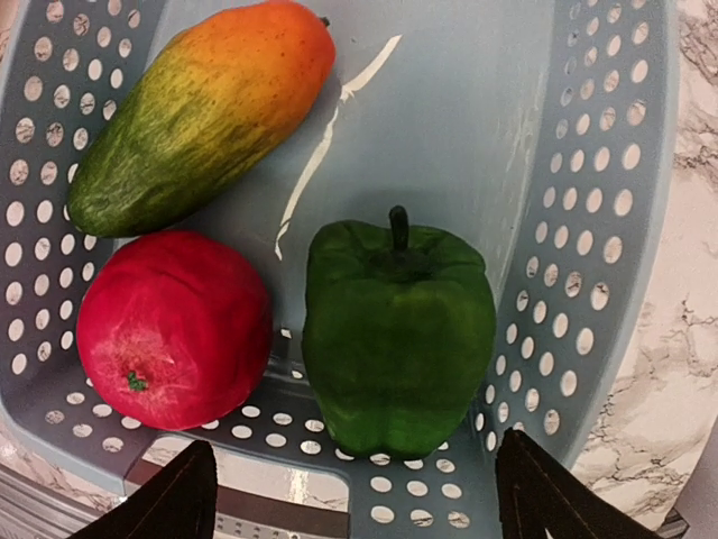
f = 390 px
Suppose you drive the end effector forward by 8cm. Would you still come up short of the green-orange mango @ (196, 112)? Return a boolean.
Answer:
false
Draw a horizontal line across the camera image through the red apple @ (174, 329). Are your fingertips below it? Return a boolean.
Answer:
true
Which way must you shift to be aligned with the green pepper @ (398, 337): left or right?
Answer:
right
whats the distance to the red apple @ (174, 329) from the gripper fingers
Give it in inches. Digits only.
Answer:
2.5
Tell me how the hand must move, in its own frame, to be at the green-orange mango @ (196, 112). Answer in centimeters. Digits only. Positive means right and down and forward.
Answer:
[-4.7, -8.3, 5.4]
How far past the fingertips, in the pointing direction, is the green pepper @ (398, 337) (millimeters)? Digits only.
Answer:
29
